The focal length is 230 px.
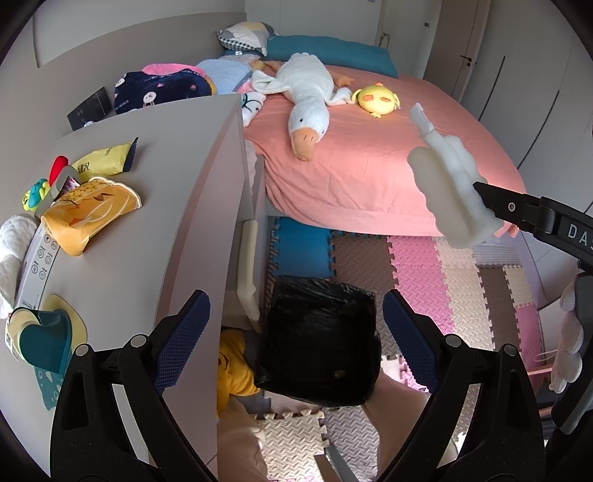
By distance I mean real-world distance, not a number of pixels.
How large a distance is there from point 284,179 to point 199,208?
60.7cm

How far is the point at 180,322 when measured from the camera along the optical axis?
7.9 cm

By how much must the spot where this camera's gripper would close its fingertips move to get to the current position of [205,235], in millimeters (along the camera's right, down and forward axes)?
(-93, -36, 90)

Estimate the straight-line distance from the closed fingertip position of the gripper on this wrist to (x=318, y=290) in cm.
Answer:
59.9

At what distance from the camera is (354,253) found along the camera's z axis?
1.007m

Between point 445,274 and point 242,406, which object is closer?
point 242,406

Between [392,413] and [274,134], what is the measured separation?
2.824 feet

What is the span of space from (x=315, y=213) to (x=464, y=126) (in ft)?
3.598

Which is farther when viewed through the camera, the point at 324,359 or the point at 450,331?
the point at 450,331

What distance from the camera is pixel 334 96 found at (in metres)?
0.876

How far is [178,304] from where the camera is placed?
15.0cm

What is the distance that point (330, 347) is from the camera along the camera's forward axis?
2.449 feet

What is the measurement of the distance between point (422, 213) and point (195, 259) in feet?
3.176

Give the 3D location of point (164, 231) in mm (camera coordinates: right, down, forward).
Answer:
(-102, -3, 154)

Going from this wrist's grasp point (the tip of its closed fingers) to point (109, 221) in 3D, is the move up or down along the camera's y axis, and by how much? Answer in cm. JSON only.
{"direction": "up", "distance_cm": 4.6}

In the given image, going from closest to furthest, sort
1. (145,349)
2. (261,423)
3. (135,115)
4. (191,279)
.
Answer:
(145,349)
(191,279)
(135,115)
(261,423)

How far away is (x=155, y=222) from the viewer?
158 mm

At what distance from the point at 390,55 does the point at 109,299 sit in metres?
4.480

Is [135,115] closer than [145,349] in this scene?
No

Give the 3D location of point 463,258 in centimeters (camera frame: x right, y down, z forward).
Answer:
(91.5, 12.0, 101.9)

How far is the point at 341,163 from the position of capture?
2.403 feet

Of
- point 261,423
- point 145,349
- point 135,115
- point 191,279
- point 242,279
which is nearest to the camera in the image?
point 145,349

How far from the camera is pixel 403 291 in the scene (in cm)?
90.5

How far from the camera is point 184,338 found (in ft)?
0.262

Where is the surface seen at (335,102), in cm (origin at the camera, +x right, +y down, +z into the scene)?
(16.9, -59.0, 87.5)

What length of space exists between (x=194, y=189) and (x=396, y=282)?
3.090 feet

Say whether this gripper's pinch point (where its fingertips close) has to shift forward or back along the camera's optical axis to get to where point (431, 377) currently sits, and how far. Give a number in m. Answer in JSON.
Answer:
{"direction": "back", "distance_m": 0.072}
